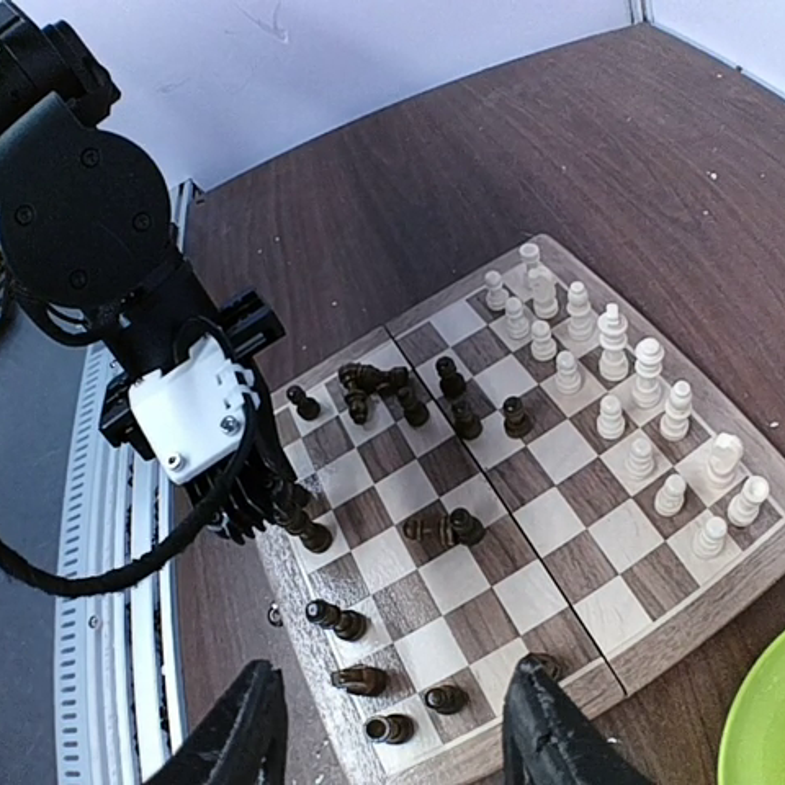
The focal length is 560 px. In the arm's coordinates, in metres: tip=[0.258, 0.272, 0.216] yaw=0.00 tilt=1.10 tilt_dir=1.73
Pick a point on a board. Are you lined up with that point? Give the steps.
Board: pixel (579, 576)
Going straight down, the gripper lands at: (510, 726)
Error right in the picture: about 0.044 m
Error up in the picture: about 0.069 m
Picture right, in the arm's axes = (cos(yaw), sin(yaw)) = (cos(0.00), sin(0.00)) = (1.000, 0.000)
Picture up, in the arm's axes = (-sin(yaw), cos(yaw)) = (0.000, 1.000)
Move = error right * picture right + error up * picture up = 0.044 * (1.000, 0.000) + 0.069 * (0.000, 1.000) = (0.044, 0.069) m
Target = tip + move = (0.258, 0.272) + (0.044, 0.069) = (0.302, 0.341) m
Length of the move = sqrt(0.044^2 + 0.069^2) = 0.082 m
Lined up (within 0.02 m)? 0.082 >= 0.02, so no
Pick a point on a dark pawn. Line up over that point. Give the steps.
Dark pawn: pixel (517, 424)
Going straight down, the gripper lands at: (510, 726)
Error right in the picture: about 0.025 m
Error up in the picture: about 0.158 m
Picture right, in the arm's axes = (cos(yaw), sin(yaw)) = (cos(0.00), sin(0.00)) = (1.000, 0.000)
Picture up, in the arm's axes = (-sin(yaw), cos(yaw)) = (0.000, 1.000)
Move = error right * picture right + error up * picture up = 0.025 * (1.000, 0.000) + 0.158 * (0.000, 1.000) = (0.025, 0.158) m
Target = tip + move = (0.258, 0.272) + (0.025, 0.158) = (0.283, 0.430) m
Length of the move = sqrt(0.025^2 + 0.158^2) = 0.160 m
Lined up already (within 0.02 m)? 0.160 >= 0.02, so no
